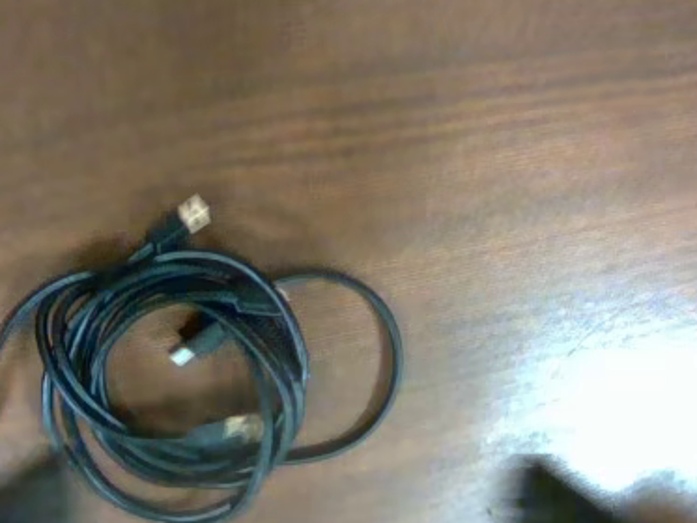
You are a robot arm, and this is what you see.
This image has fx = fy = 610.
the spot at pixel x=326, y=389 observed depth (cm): 33.1
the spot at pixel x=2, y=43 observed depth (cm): 29.5
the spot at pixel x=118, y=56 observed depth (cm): 30.8
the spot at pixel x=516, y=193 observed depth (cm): 35.7
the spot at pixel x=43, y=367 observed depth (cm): 28.0
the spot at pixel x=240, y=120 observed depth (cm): 32.2
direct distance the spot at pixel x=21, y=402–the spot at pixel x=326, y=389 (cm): 15.7
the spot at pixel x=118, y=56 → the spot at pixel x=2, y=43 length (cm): 5.7
